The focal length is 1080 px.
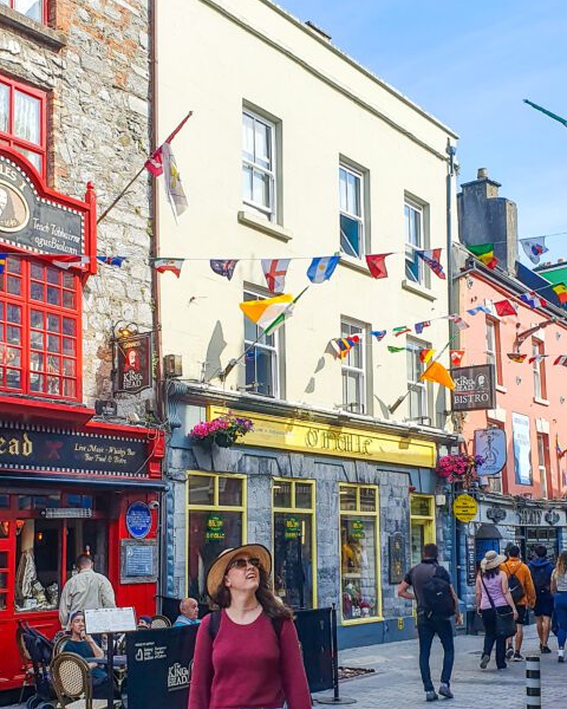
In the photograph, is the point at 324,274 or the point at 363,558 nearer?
the point at 324,274

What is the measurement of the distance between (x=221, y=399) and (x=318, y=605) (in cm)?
455

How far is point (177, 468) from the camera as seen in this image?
1597cm

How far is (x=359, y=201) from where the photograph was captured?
871 inches

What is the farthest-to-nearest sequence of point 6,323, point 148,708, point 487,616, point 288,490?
point 288,490
point 487,616
point 6,323
point 148,708

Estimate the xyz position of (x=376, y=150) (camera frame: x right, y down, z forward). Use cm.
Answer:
(192, -423, 2262)

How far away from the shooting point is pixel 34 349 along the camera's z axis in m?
13.6

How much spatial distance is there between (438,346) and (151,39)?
407 inches

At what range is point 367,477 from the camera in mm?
20917

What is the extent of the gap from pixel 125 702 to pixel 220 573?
17.8 ft

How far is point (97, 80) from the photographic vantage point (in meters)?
15.8

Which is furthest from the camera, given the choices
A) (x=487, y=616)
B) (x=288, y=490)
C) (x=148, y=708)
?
(x=288, y=490)

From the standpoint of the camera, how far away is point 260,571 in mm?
5425

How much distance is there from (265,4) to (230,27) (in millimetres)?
1349

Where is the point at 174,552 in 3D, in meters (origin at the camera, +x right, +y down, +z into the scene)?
(-1.60, 2.90, 15.74)

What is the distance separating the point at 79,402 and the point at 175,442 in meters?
2.31

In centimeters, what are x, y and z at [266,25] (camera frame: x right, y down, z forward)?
(-31, -593, 1961)

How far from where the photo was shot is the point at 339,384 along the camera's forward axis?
2058 centimetres

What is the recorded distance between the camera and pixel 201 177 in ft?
57.2

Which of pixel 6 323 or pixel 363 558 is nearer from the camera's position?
pixel 6 323

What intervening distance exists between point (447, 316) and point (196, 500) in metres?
8.56

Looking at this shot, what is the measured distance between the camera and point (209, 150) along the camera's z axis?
17722 mm

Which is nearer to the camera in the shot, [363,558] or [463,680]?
[463,680]
